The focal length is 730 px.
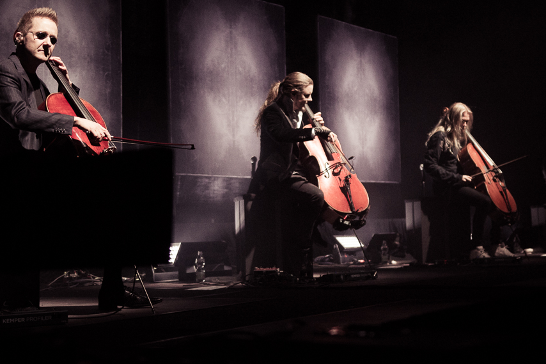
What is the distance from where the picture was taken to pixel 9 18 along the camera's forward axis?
16.2 feet

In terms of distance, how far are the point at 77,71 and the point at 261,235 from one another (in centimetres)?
185

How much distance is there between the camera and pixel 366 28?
8638 mm

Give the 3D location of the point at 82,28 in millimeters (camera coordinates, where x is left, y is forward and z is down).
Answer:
(1427, 5498, -1153)

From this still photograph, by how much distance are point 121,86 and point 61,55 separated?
0.52m

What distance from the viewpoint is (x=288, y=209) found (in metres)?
4.95

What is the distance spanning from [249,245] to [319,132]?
1.01m

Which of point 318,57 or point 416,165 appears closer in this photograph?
point 318,57

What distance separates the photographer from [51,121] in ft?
9.90

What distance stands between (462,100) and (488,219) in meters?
1.67

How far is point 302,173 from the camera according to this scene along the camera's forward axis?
4.97 m

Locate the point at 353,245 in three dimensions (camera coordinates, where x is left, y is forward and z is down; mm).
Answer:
(-843, 7582, 666)

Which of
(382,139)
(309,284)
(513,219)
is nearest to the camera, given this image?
(309,284)

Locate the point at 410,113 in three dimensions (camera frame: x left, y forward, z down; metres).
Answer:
(-1.80, 9.44, -0.90)

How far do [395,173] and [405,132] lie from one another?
1273 mm

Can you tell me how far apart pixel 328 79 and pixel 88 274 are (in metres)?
3.08

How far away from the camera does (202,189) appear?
684 cm

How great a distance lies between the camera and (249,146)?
6864 mm

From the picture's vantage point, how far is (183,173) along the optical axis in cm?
616

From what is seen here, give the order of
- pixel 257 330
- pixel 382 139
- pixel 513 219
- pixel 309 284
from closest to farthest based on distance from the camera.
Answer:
pixel 257 330, pixel 309 284, pixel 513 219, pixel 382 139

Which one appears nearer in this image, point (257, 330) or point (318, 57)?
point (257, 330)

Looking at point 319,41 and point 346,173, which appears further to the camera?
point 319,41

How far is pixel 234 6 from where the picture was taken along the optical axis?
265 inches
